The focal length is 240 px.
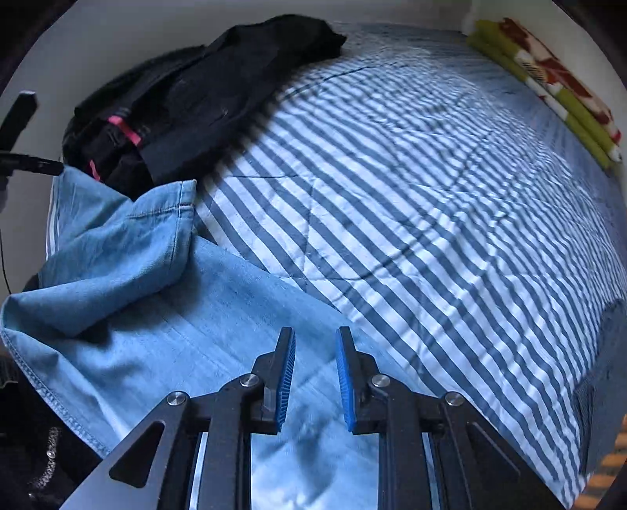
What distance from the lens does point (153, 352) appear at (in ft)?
0.481

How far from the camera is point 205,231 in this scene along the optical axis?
0.210 meters

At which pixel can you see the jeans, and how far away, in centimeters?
(157, 314), 16.1 centimeters

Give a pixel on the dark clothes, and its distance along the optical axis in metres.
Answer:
(204, 90), 0.243 metres

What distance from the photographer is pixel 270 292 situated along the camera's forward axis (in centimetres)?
16.1

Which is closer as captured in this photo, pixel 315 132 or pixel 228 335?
pixel 228 335

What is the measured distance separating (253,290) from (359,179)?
0.148m

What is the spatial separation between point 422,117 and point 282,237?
10.32 inches

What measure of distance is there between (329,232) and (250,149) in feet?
0.446

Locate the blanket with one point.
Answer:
(549, 90)

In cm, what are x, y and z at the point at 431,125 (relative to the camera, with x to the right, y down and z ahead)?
(16.2, -19.9, 25.9)

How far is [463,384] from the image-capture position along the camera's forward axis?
0.164 meters

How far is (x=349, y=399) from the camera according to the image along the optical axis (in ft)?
0.226

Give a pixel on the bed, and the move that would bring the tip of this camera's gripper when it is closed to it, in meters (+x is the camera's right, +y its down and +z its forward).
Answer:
(431,216), offset (0.114, -0.091, 0.082)

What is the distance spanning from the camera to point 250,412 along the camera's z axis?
63mm

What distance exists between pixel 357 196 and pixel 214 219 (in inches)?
5.33

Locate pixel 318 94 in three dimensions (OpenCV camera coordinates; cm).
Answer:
(1.0, -25.0, 27.9)

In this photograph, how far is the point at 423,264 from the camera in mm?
197

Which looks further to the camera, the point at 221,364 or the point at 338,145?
the point at 338,145

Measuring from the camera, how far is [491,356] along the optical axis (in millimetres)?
170

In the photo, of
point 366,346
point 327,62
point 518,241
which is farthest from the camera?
point 327,62
